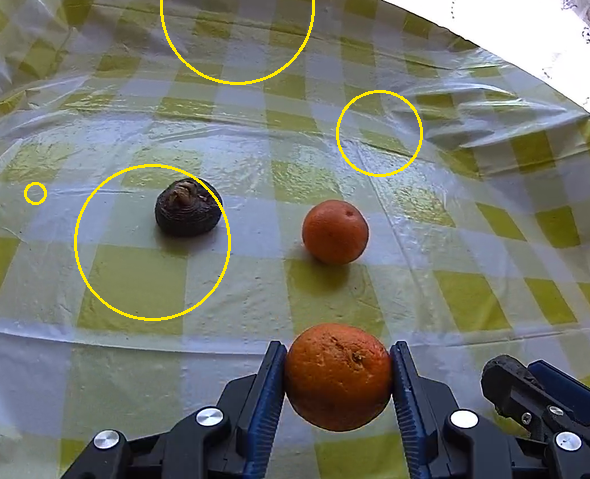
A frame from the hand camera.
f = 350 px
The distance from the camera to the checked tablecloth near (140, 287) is 7 inches.
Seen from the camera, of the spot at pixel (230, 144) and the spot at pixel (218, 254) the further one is the spot at pixel (230, 144).
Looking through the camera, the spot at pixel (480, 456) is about 2 inches away.
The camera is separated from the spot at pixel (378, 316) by 8 inches.
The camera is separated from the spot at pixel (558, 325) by 10 inches.
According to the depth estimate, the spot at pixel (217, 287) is 7 inches from the camera.
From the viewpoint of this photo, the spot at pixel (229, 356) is 6 inches away.
